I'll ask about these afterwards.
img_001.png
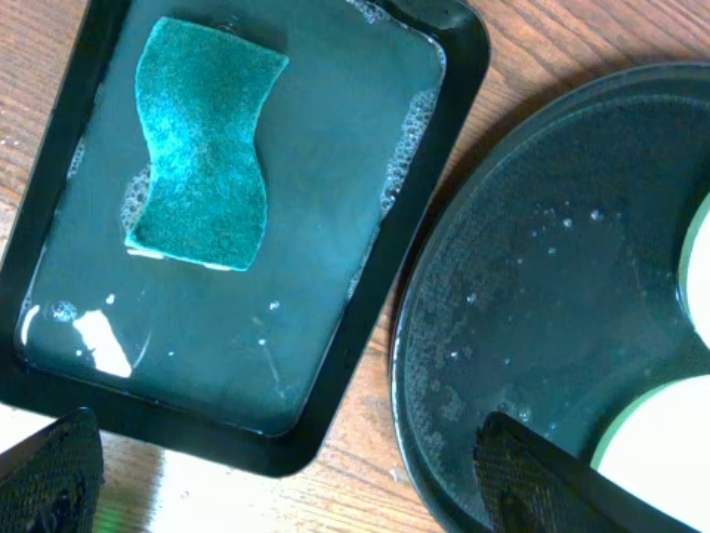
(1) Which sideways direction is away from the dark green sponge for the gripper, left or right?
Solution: Right.
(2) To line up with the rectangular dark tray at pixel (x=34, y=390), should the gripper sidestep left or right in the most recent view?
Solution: Left.
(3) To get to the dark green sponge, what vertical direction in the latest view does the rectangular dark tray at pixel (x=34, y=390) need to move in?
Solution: Up.
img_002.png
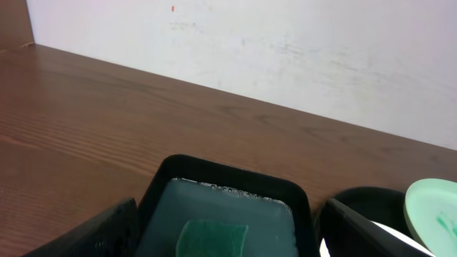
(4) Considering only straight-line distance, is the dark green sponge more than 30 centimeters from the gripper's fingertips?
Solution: No.
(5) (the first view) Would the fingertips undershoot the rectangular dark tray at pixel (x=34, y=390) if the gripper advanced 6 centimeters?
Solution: Yes.
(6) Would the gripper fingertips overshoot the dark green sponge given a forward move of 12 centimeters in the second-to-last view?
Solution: No.
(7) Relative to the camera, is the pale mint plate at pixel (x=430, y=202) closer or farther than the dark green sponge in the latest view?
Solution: Farther.
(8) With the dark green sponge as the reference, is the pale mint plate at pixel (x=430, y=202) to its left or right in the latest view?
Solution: Right.
